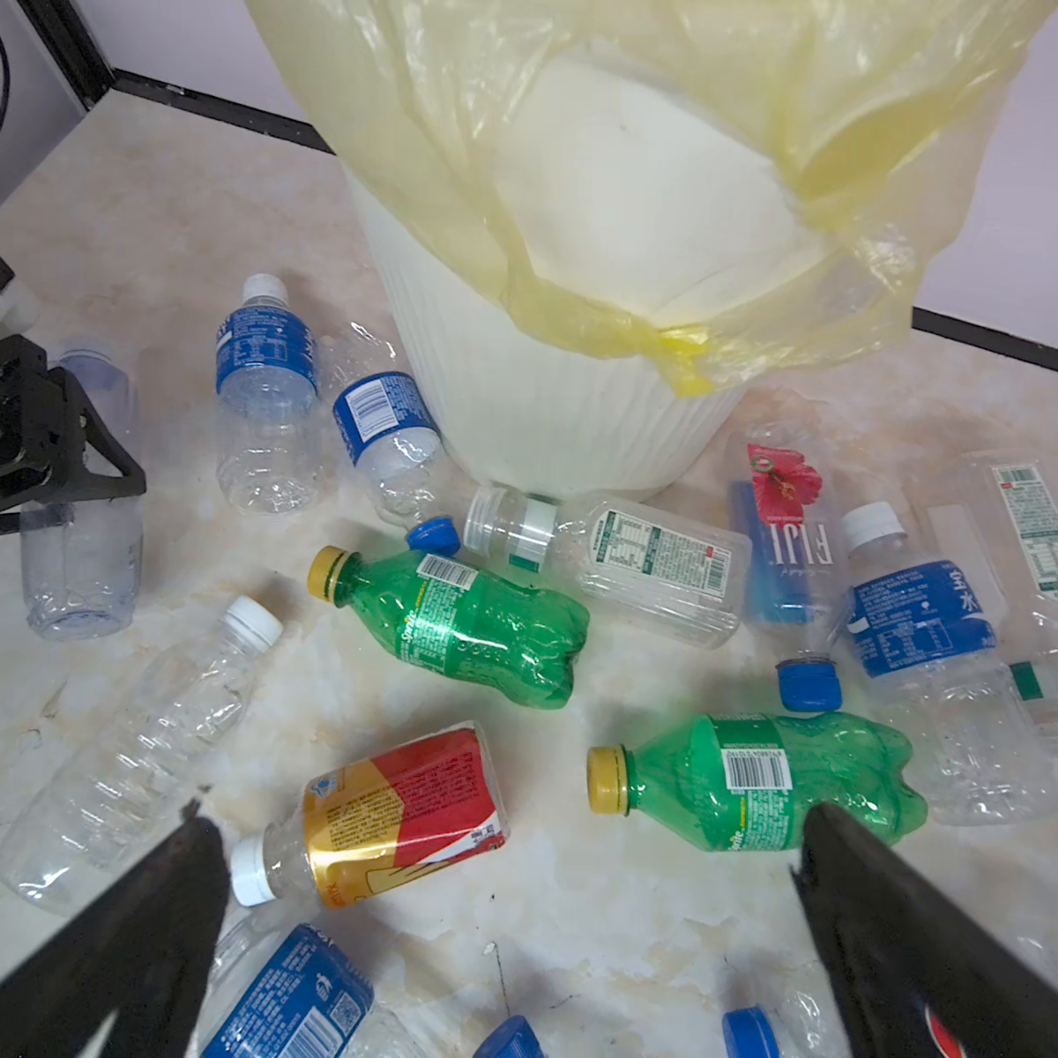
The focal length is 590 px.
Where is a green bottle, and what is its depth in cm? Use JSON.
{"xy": [496, 633], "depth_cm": 31.5}
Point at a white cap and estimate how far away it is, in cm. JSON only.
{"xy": [867, 523], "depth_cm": 35.2}
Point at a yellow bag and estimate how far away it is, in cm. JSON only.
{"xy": [861, 90], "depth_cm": 14.3}
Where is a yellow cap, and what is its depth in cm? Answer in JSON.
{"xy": [608, 765], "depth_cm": 30.4}
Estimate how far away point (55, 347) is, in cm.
45.3
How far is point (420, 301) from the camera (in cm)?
25.5
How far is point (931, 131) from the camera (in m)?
0.164
